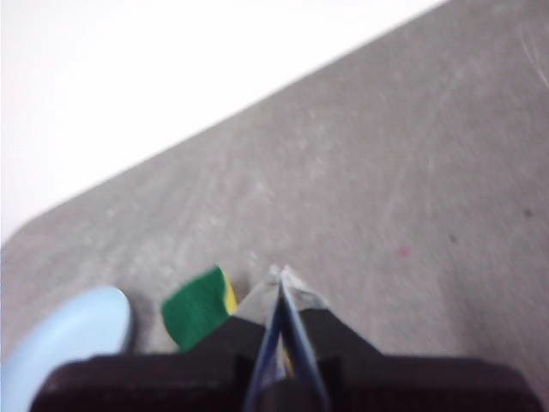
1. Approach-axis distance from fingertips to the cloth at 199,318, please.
Close to 15.0 cm.
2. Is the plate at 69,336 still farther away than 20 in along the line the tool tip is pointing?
no
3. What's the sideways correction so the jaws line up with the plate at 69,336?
I'd say 25.0 cm left.
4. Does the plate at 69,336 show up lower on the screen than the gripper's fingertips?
Yes.
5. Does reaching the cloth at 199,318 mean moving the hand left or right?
The cloth at 199,318? left.
